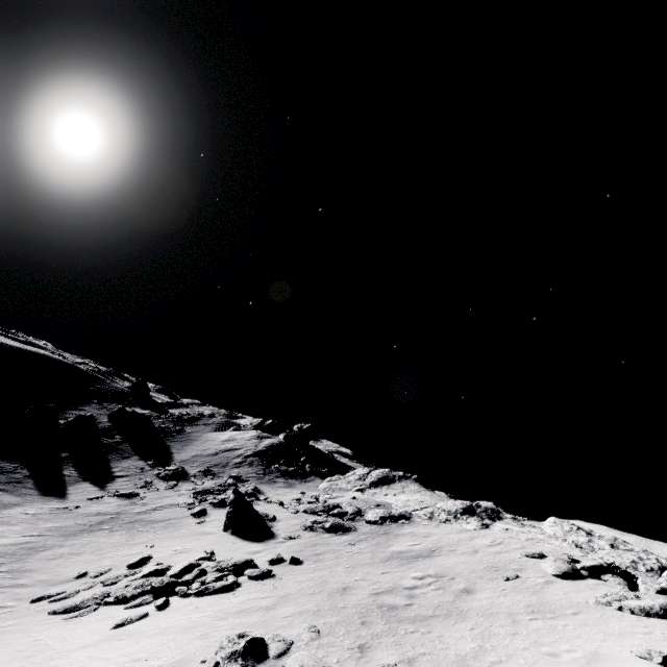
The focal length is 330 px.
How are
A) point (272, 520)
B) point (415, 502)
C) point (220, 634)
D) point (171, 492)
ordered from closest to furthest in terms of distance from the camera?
point (220, 634), point (272, 520), point (415, 502), point (171, 492)

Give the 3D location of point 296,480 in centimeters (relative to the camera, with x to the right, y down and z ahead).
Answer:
(-369, 1470, 3325)

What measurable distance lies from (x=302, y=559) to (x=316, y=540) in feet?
9.11

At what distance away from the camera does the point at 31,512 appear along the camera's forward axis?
22.7m

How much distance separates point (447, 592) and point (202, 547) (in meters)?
12.8

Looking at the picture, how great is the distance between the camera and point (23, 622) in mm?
11203

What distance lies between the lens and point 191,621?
393 inches

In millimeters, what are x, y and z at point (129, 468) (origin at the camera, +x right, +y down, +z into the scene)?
(-20314, 13456, 33250)

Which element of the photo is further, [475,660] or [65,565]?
[65,565]

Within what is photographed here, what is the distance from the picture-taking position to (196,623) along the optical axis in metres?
9.80

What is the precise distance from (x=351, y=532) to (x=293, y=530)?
3.46m

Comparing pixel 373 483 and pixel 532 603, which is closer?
pixel 532 603

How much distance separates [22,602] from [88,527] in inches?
375

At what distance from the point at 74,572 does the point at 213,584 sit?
846 centimetres

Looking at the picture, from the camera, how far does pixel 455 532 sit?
1961cm

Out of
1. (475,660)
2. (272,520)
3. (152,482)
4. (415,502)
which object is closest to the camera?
(475,660)

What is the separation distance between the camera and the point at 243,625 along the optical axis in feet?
30.9

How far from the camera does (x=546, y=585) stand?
1213 cm

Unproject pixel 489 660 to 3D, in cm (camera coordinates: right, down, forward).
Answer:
(364, 763, 779)

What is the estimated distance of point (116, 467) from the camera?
3316 cm

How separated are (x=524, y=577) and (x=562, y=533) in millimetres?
8281

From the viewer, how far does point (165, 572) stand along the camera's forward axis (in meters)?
14.2

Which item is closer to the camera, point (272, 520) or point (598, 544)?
point (598, 544)
